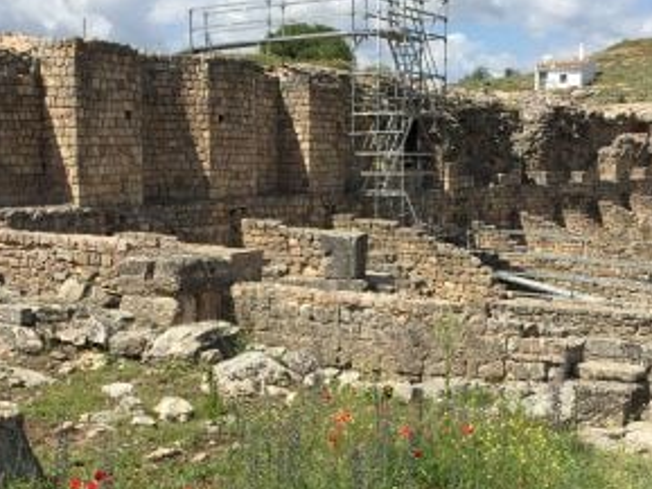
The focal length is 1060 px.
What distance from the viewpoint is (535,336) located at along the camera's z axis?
9.74 metres

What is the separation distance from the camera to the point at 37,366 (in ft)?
28.2

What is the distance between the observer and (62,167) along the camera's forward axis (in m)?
14.9

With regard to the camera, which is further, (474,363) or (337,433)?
(474,363)

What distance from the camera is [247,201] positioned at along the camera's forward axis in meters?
17.7

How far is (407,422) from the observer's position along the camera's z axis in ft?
22.7

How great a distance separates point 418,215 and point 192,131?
579 centimetres

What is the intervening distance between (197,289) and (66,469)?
4621mm

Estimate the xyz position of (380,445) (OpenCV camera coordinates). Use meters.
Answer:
(0.30, 1.12, 5.94)

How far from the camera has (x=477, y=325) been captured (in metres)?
9.80

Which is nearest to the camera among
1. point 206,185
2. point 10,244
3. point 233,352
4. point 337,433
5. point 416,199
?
point 337,433

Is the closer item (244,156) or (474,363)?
(474,363)

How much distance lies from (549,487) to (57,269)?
6432 mm

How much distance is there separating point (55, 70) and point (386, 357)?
738 cm

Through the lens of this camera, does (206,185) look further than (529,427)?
Yes

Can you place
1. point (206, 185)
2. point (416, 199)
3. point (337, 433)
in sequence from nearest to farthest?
point (337, 433) → point (206, 185) → point (416, 199)

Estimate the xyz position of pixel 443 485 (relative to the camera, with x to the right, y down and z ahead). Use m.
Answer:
(0.68, 1.39, 6.15)

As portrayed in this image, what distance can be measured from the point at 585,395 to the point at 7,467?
16.7 ft

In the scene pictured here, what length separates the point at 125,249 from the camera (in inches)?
423

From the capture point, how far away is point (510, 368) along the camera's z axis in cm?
969

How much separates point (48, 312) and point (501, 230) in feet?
46.4

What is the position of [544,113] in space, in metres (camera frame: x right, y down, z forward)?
(5.66, -3.39, 27.36)

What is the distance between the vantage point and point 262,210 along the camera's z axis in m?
17.9
